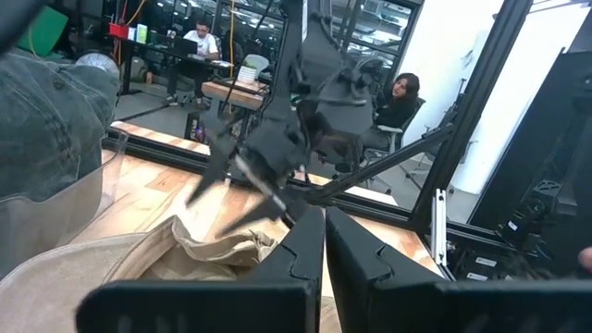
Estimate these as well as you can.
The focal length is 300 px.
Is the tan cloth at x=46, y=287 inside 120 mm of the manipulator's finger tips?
Nope.
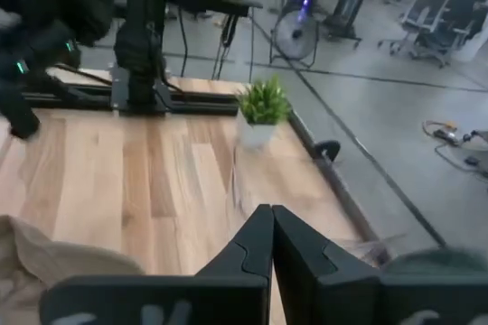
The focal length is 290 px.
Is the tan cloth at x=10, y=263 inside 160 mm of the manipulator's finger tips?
Nope.
